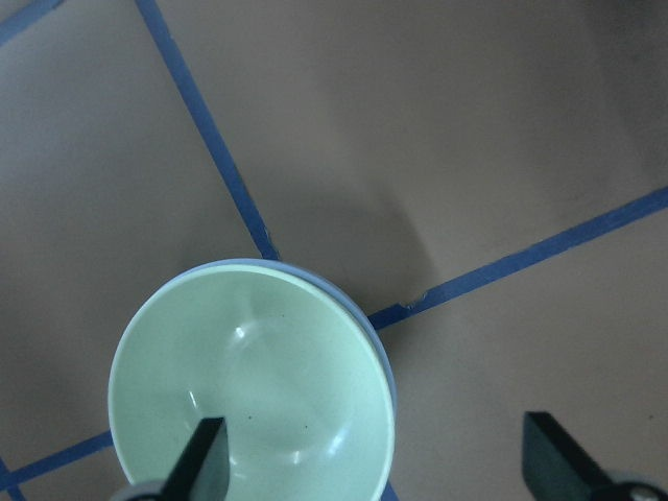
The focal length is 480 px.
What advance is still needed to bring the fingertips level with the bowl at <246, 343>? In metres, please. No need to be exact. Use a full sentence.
Counting only the direction the gripper points, the bowl at <246, 343> is ahead of the jaw tips by 0.11 metres.
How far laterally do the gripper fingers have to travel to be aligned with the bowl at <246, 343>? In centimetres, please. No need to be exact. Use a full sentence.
For the fingers to line up with the bowl at <246, 343>, the hand should shift 6 centimetres to the left.
